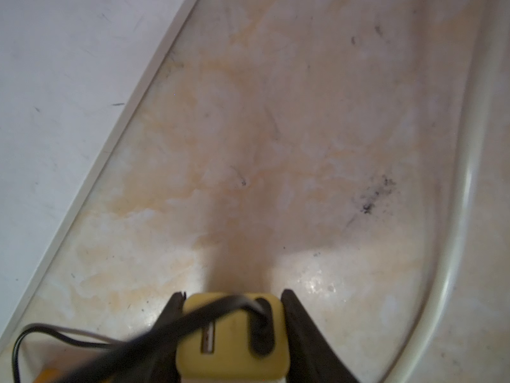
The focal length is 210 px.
how far from the yellow charger at (234, 361) are the gripper tips right now
-> 1.0 inches.
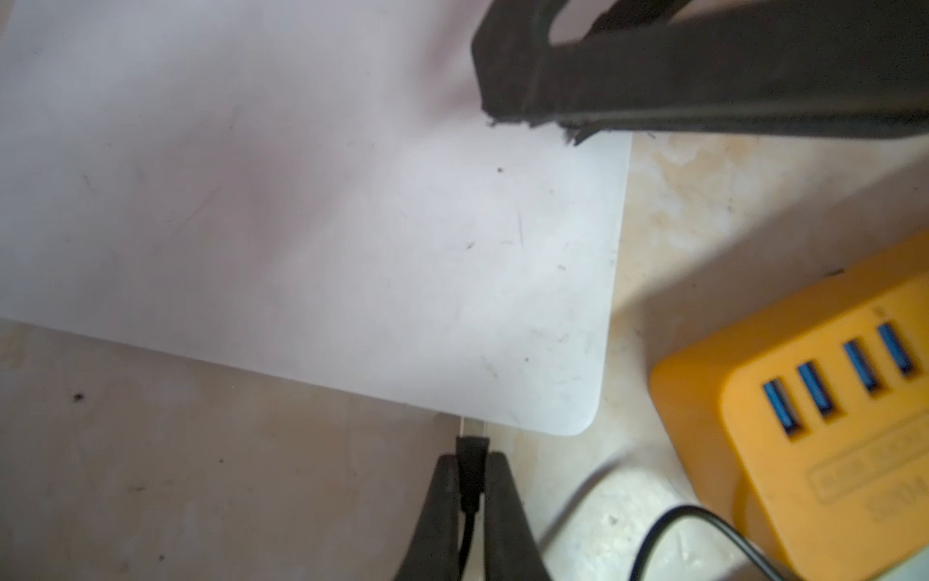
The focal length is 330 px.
how far from the white laptop at (301, 227) are the gripper tips right now
a: 6.8 inches b: 3.3 inches
-> b
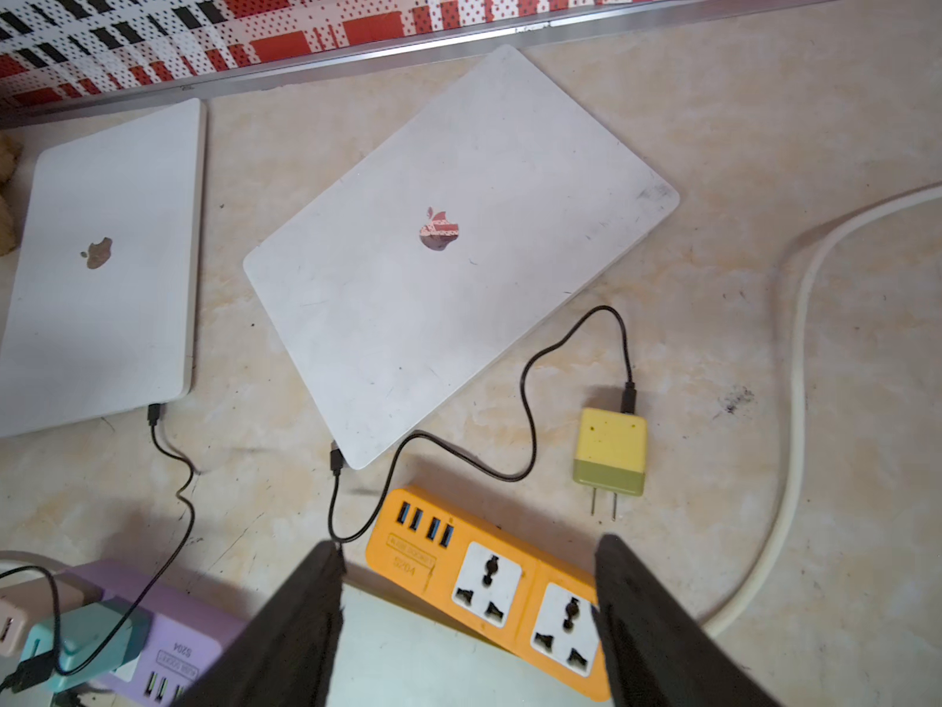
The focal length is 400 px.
how far from the yellow charger at (612, 449) are the gripper tips right now
a: 3.5 inches b: 6.9 inches c: 13.7 inches
-> b
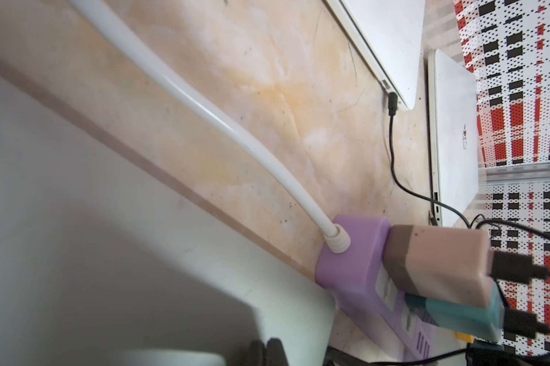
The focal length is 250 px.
how far from the purple power strip at (356, 262) are the gripper tips right now
a: 2.8 inches b: 7.8 inches c: 4.7 inches d: 13.1 inches
-> a
